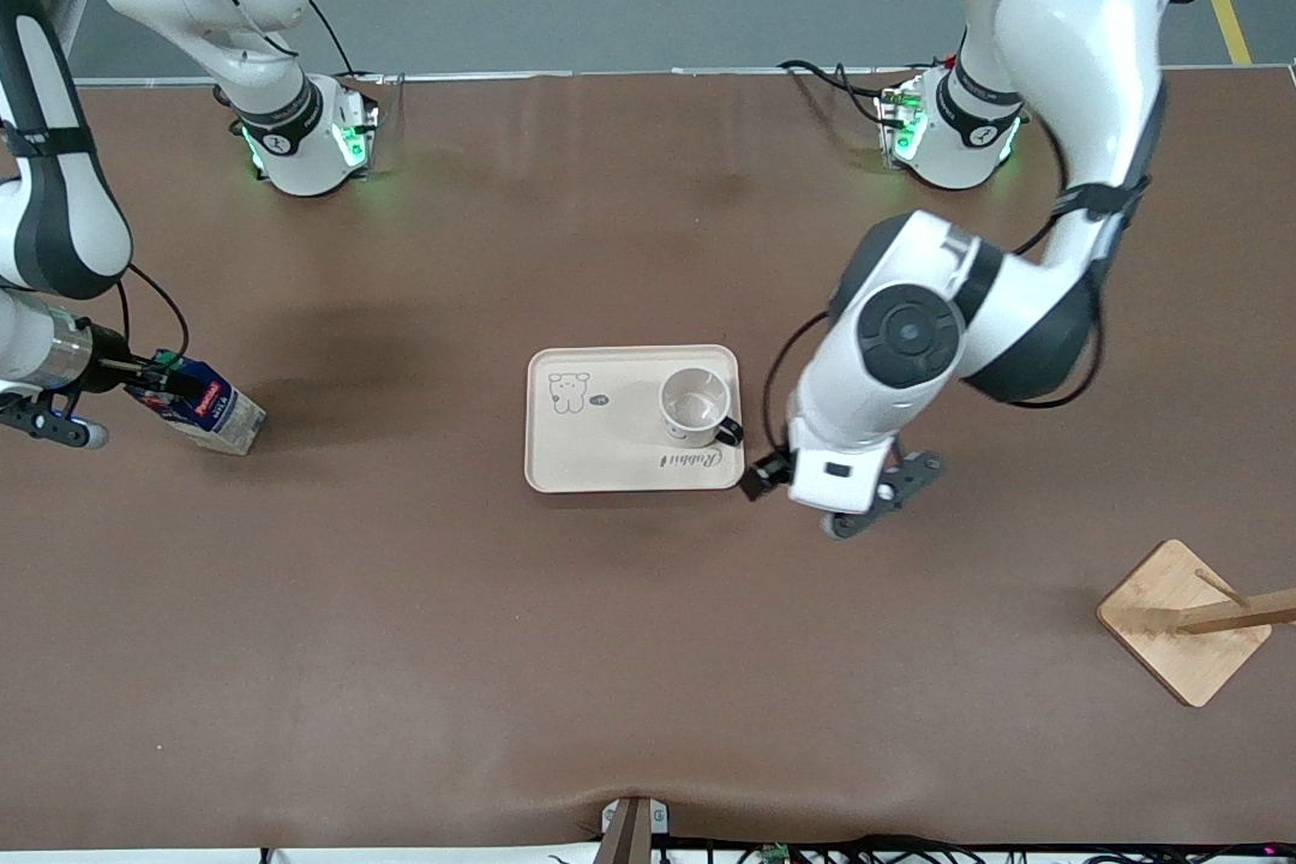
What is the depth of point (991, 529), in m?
1.075
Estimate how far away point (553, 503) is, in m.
1.096
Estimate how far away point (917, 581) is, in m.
1.049
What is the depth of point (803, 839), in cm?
94.1
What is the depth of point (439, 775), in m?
0.977
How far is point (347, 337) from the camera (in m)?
1.196
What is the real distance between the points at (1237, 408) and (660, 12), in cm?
198.2
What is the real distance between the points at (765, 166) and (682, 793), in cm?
94.5
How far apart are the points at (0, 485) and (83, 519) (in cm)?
13.8
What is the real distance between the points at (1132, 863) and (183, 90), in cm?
180.9
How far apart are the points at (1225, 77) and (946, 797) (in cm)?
128.1
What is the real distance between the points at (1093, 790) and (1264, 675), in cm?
27.1
